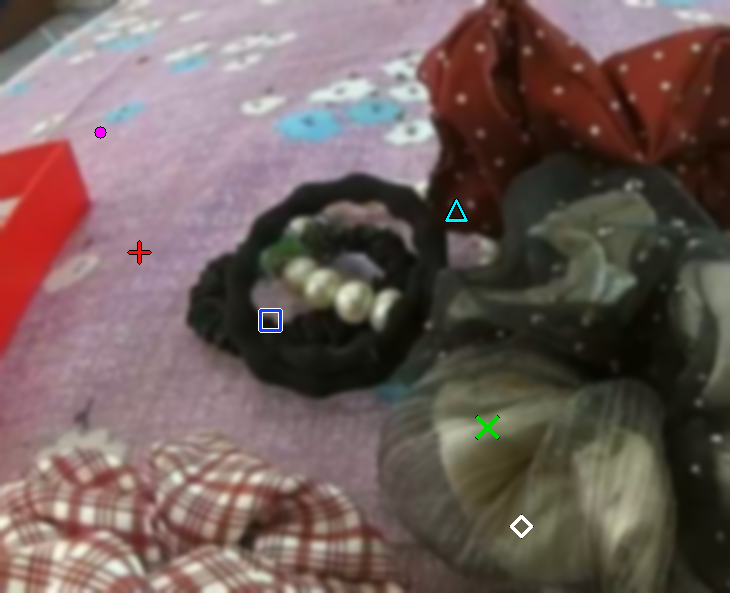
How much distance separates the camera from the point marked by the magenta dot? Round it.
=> Approx. 12 inches
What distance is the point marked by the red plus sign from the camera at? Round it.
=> Approx. 9 inches
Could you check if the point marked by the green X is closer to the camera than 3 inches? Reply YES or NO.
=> NO
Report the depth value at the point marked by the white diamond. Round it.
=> Approx. 4 inches
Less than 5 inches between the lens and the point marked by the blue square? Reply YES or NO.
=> NO
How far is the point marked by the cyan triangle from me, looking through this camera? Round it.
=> Approx. 6 inches
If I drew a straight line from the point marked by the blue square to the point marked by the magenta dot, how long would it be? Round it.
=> Approx. 8 inches
